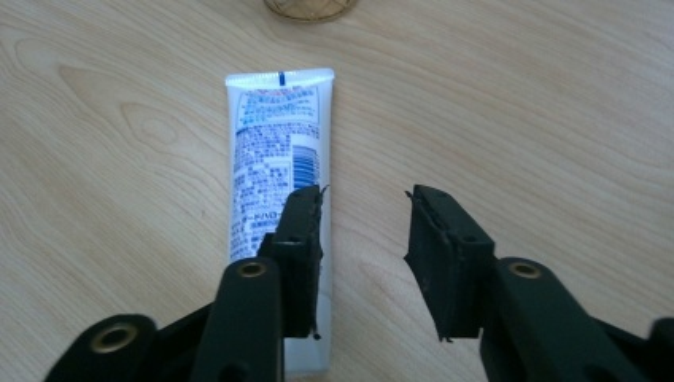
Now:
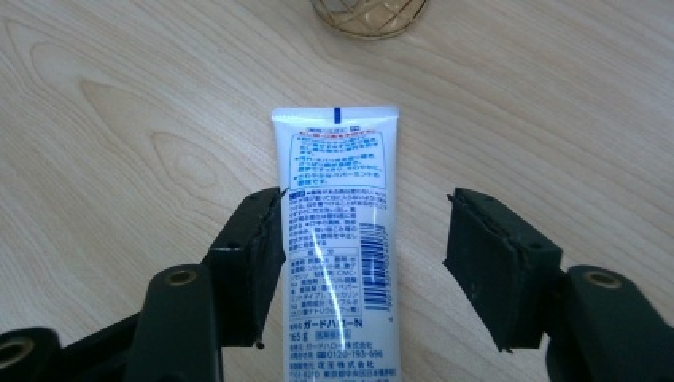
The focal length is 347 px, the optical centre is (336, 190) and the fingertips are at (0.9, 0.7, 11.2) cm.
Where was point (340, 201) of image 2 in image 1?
[277, 131]
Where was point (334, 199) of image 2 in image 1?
[272, 130]
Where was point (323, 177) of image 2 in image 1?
[264, 117]
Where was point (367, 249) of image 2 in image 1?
[299, 165]
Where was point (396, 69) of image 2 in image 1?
[334, 44]
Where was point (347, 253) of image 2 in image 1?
[280, 166]
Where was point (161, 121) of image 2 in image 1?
[130, 95]
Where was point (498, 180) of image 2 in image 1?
[421, 123]
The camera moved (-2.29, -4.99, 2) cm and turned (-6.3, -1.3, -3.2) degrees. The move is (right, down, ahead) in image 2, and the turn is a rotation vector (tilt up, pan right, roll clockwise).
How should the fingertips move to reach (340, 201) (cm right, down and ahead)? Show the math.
Same point in image 1: (277, 131)
Lens distortion: small
With the camera's turn undone = (277, 131) rotated by (6.3, 1.3, 3.2) degrees = (288, 88)
Parallax in y = 88 - 201 = -113 px
Pixels from centre = 88 - 190 = -102 px
Depth = (focal length × move down - pixels from centre × move ahead) / parallax = (347 × (-4.99) - (-102) × 2) / (-113) = (-1731.53 - (-204)) / (-113) = -1527.53 / (-113) = 13.5 cm
Right of the camera = (x - centre x) × depth / focal length = (340 - 336) × 13.5 / 347 = 0.2 cm
Down from the camera = (y - centre y) × depth / focal length = (201 - 190) × 13.5 / 347 = 0.4 cm
From the fingertips = (right, down, depth) - fingertips = (0.2, 0.4, 13.5) - (0.9, 0.7, 11.2) = (-0.7, -0.3, 2.3) cm
If I closed now, would that point be between the fingertips? no
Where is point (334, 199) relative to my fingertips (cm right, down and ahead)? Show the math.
Same point in image 1: (272, 130)
Lens distortion: small
With the camera's turn undone = (272, 130) rotated by (6.3, 1.3, 3.2) degrees = (283, 87)
Parallax in y = 87 - 199 = -112 px
Pixels from centre = 87 - 190 = -103 px
Depth = (focal length × move down - pixels from centre × move ahead) / parallax = (347 × (-4.99) - (-103) × 2) / (-112) = (-1731.53 - (-206)) / (-112) = -1525.53 / (-112) = 13.6 cm
Right of the camera = (x - centre x) × depth / focal length = (334 - 336) × 13.6 / 347 = -0.1 cm
Down from the camera = (y - centre y) × depth / focal length = (199 - 190) × 13.6 / 347 = 0.4 cm
From the fingertips = (right, down, depth) - fingertips = (-0.1, 0.4, 13.6) - (0.9, 0.7, 11.2) = (-1.0, -0.3, 2.4) cm
If I closed now, would that point be between the fingertips? no
